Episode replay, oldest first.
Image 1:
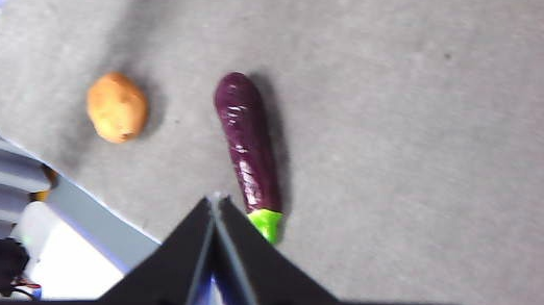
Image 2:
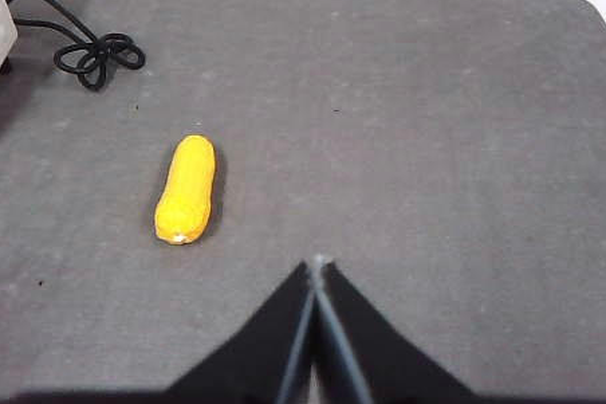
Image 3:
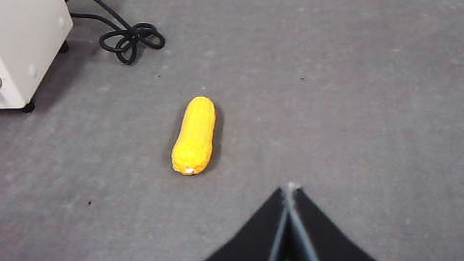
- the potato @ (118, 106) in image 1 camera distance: 0.510 m
